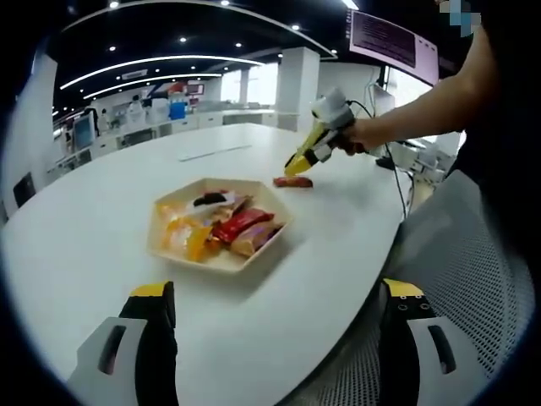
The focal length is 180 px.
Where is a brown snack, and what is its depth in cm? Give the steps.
Pixel: (252, 238)
Endpoints: (248, 228), (263, 245)
Span in the image = √((263 - 248)² + (245 - 228)²) = 23 px
Real span ≈ 2.8 cm
Distance from the camera = focal length · real span / span in the image = 180 · 2.8 / 23 = 21.9 cm
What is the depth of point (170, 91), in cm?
416.6
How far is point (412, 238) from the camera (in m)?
0.24
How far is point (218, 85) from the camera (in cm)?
528.3
